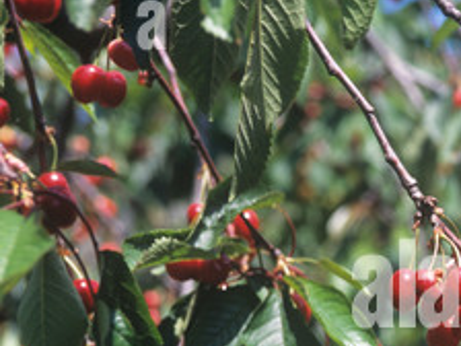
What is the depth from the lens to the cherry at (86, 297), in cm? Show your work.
Edge pixels: (76, 278), (92, 313)
Physical size across the view: about 2.4 cm
Size in the image = sqrt((92 - 76)^2 + (313 - 278)^2) = 38 px
Focal length: about 2080 px
Depth = focal length * physical size / size in the image = 2080 * 2.4 / 38 = 131.4 cm
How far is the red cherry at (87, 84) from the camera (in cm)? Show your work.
Edge pixels: (87, 64), (87, 104)
Physical size across the view: about 2.6 cm
Size in the image = 104 - 64 = 40 px
Depth = focal length * physical size / size in the image = 2080 * 2.6 / 40 = 135.2 cm
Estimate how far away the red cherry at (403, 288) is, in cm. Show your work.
Edge pixels: (399, 268), (399, 309)
Physical size across the view: about 2.6 cm
Size in the image = 309 - 268 = 41 px
Depth = focal length * physical size / size in the image = 2080 * 2.6 / 41 = 131.9 cm
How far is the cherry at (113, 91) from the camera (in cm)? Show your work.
Edge pixels: (113, 70), (113, 108)
Physical size across the view: about 2.5 cm
Size in the image = 108 - 70 = 38 px
Depth = focal length * physical size / size in the image = 2080 * 2.5 / 38 = 136.8 cm
